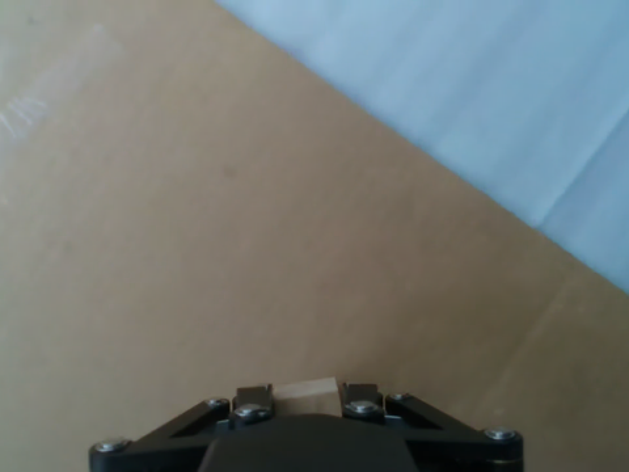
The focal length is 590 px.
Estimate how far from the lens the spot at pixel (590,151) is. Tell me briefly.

The camera is 22.8 centimeters from the spot at pixel (590,151).

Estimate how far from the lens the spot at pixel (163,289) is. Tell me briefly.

The camera is 23.3 centimeters from the spot at pixel (163,289).

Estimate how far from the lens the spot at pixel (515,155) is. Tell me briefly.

The camera is 23.0 centimeters from the spot at pixel (515,155).

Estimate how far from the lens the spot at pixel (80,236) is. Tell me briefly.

The camera is 23.5 centimeters from the spot at pixel (80,236).

